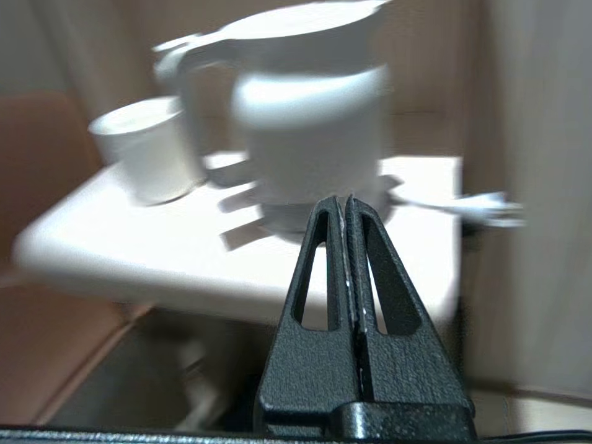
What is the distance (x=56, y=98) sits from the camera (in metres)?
0.676

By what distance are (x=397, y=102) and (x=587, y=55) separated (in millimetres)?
239

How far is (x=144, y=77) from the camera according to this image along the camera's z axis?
699 millimetres

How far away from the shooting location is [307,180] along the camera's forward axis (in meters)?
0.341

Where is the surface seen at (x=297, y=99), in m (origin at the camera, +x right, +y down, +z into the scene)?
(0.001, -0.092, 0.300)

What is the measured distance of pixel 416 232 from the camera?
1.206 ft

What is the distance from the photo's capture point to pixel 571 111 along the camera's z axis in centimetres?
42.6

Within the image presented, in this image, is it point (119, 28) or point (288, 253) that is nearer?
point (288, 253)

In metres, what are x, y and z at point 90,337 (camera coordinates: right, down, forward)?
(-0.363, 0.204, 0.720)

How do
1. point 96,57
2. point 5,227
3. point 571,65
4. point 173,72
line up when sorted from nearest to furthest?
point 173,72 < point 571,65 < point 96,57 < point 5,227

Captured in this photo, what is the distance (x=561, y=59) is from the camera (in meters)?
0.400

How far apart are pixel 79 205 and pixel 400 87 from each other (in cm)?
46.5

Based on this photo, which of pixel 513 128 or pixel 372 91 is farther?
pixel 513 128

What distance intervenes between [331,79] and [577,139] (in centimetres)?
32.6

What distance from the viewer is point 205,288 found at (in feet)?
1.289

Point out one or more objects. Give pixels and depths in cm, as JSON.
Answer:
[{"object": "kettle", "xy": [305, 104], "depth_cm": 30.0}, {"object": "cup", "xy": [147, 151], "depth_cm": 45.1}]

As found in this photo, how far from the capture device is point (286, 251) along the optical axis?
38.2 cm

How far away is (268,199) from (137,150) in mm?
178
